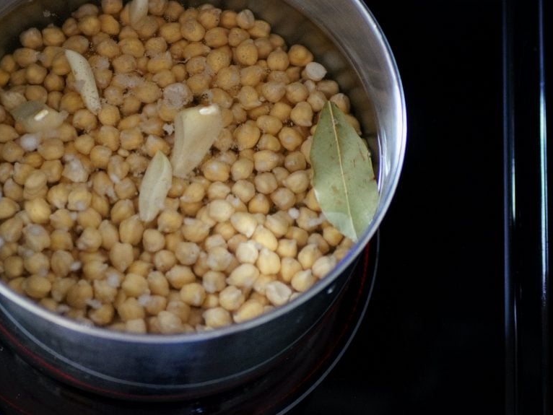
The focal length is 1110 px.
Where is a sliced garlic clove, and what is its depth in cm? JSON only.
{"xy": [193, 136], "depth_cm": 45.6}
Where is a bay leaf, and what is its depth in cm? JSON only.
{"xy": [342, 174], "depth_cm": 45.7}
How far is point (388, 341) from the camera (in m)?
0.47
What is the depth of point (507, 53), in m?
0.50
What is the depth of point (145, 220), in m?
0.45
